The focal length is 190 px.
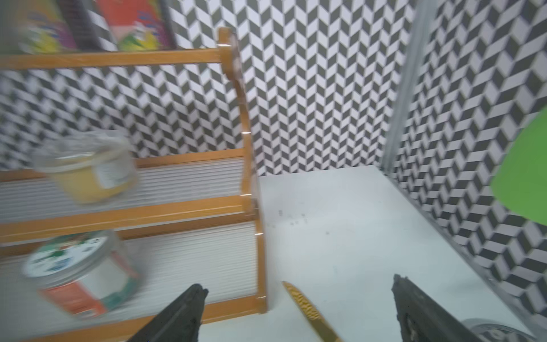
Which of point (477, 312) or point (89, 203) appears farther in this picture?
point (477, 312)

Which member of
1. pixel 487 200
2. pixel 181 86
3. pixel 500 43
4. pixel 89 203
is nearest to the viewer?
pixel 89 203

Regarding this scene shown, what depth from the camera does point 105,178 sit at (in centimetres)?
21.2

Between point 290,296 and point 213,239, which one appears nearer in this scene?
point 290,296

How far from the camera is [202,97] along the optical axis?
18.56 inches

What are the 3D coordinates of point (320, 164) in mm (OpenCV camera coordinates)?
(112, -40, 617)

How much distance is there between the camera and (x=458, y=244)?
0.383 meters

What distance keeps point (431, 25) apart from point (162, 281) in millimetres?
701

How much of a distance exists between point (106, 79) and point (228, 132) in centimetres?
27.9

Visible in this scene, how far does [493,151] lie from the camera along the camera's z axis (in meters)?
0.316

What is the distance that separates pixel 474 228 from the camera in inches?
14.02

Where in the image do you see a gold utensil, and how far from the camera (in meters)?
[308,311], 0.280 meters

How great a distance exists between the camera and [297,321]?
0.885 feet

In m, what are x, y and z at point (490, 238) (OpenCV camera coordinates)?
(0.354, 0.099, 0.329)

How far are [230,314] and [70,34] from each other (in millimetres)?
338

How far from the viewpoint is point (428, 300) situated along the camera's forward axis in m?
0.075

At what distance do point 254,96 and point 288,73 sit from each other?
100 millimetres

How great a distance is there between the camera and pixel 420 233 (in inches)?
15.96
